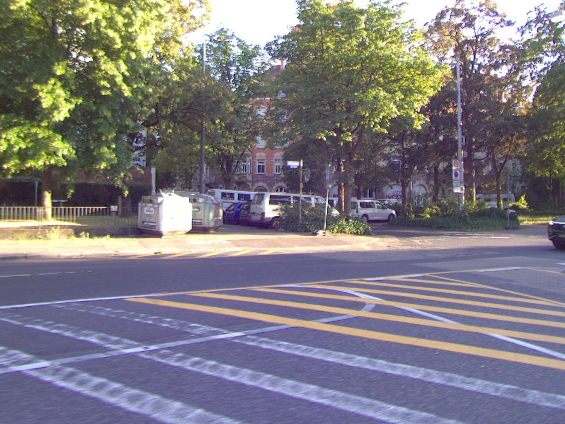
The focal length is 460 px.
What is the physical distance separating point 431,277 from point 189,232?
39.8ft

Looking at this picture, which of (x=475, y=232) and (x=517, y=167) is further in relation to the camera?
(x=517, y=167)

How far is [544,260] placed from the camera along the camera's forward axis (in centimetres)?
1137

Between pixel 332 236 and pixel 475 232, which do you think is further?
pixel 475 232

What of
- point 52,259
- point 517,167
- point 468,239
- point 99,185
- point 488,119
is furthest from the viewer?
point 517,167

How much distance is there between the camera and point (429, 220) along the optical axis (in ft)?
95.4

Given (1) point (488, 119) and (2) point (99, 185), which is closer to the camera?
(1) point (488, 119)

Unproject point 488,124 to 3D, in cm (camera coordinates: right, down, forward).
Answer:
(1240, -503, 2754)

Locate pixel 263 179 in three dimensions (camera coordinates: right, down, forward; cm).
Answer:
(-265, -433, 6450)

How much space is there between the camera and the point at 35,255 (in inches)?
504

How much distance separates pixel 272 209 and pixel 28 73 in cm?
1224

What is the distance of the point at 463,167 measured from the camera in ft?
114

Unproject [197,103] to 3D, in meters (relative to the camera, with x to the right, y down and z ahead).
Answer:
(-4.58, -5.61, 24.65)

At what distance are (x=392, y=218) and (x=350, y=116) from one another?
40.2 ft

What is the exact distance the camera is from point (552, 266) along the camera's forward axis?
10.1m

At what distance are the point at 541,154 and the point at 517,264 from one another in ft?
83.3

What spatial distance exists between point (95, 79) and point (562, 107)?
2531 centimetres

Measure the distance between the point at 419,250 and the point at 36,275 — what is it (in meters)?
10.5

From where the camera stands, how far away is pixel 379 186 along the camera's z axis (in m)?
62.0

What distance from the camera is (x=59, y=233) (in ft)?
54.5

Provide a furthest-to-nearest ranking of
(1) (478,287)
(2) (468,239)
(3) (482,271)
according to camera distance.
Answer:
(2) (468,239) > (3) (482,271) > (1) (478,287)

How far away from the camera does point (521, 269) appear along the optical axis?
383 inches

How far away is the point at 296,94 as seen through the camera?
21995 millimetres
